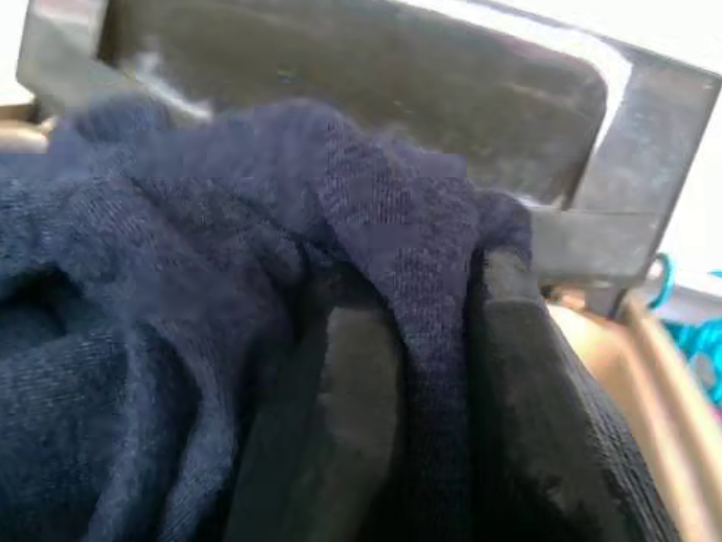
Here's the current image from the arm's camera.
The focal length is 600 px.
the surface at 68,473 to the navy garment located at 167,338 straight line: 18mm
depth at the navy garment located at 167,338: 73mm
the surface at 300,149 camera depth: 86mm
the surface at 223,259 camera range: 85mm
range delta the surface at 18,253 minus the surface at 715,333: -307mm
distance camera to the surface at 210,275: 81mm
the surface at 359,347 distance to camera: 64mm
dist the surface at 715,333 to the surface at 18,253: 413mm
